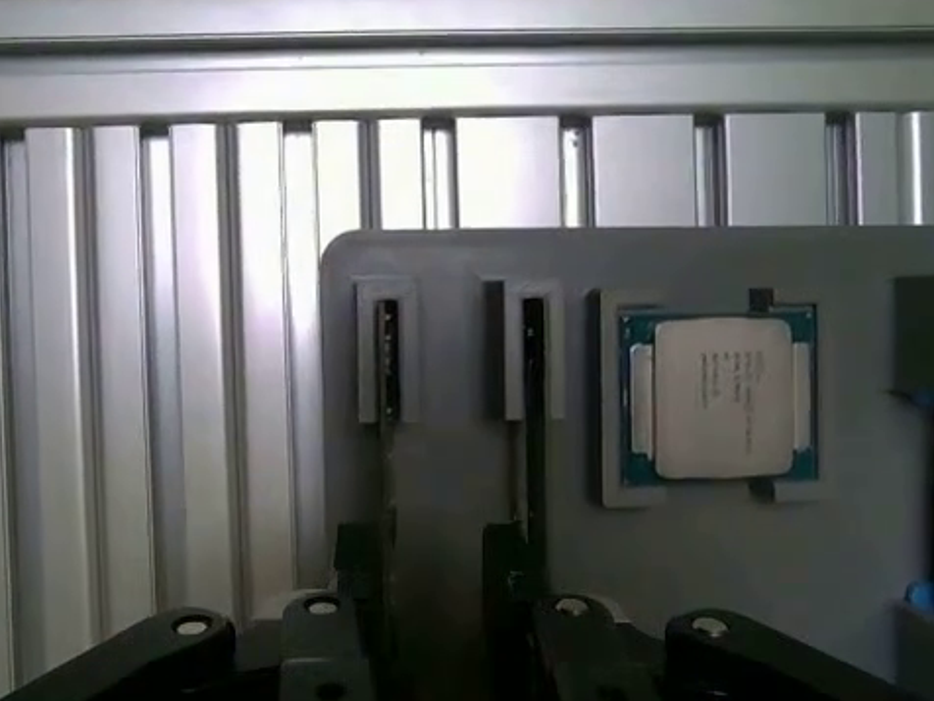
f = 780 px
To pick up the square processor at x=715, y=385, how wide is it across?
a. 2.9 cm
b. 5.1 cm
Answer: b. 5.1 cm
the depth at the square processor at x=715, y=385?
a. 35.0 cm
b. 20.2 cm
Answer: b. 20.2 cm
